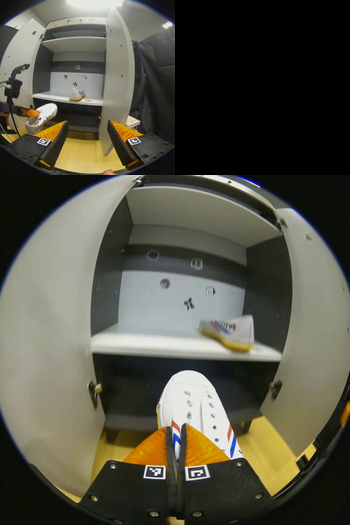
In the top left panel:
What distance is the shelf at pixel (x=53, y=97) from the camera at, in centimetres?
Somewhere near 46 cm.
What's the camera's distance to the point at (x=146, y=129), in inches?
Approximately 24 in.
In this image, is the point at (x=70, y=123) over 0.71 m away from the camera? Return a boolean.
False
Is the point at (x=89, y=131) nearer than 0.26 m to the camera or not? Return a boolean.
False
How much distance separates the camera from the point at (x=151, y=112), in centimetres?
The depth is 65 cm.
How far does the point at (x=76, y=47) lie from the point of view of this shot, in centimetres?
Its depth is about 55 cm.
